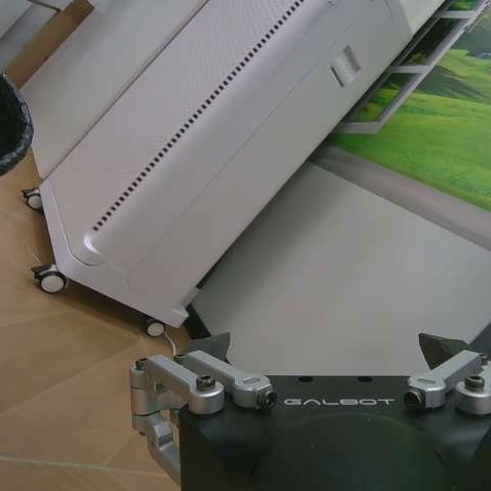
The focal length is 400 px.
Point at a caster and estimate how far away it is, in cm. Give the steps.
Location: (51, 281)
Opposite edges: (45, 266), (57, 292)
Size in pixels = sqrt((57 - 45)^2 + (292 - 266)^2) = 29 px
Actual size: about 6.0 cm
Distance = focal length * actual size / size in pixels = 400 * 6.0 / 29 = 82.8 cm
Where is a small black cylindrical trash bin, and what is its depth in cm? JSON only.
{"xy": [6, 117], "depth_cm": 32.7}
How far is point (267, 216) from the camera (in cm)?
135.0
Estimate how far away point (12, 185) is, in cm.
121.5
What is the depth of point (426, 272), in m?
0.935
